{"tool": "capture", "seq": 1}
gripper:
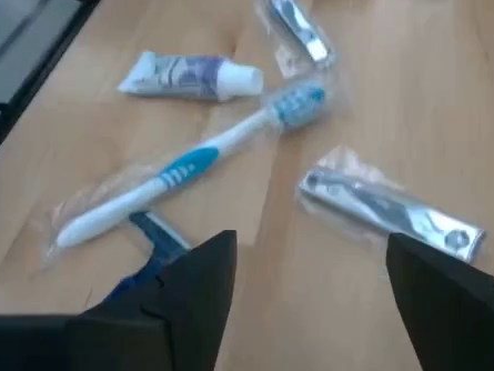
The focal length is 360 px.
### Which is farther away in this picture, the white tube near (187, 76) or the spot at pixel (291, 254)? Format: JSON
{"value": "white tube near (187, 76)"}

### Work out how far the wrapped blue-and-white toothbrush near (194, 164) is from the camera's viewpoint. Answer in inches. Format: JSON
{"value_in": 7.5}

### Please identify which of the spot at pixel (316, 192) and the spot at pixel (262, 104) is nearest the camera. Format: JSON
{"value": "spot at pixel (316, 192)"}

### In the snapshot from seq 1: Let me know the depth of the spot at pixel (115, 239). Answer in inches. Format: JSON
{"value_in": 7.6}

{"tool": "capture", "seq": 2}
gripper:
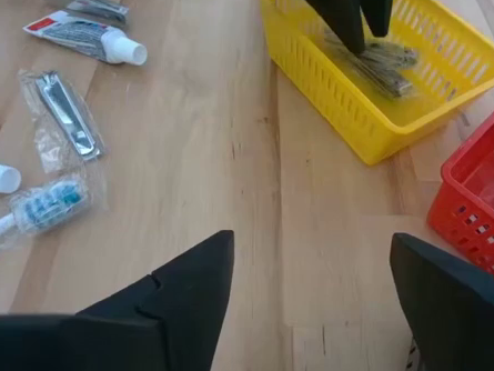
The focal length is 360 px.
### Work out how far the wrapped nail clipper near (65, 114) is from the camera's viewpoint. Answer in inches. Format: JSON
{"value_in": 9.8}

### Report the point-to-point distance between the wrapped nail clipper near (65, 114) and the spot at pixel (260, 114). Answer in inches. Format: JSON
{"value_in": 5.1}

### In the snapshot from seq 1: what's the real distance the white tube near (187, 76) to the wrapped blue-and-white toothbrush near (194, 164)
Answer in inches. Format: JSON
{"value_in": 2.3}

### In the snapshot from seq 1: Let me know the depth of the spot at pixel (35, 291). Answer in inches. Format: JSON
{"value_in": 7.5}

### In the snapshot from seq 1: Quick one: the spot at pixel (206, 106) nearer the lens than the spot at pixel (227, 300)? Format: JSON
{"value": false}

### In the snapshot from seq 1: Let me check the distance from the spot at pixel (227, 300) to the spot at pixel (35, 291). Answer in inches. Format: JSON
{"value_in": 5.5}

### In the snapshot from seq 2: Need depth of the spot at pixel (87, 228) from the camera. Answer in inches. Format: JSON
{"value_in": 8.5}

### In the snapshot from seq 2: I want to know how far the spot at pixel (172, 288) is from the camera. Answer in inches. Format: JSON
{"value_in": 2.7}

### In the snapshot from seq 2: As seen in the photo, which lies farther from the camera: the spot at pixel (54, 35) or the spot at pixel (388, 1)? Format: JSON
{"value": "spot at pixel (54, 35)"}

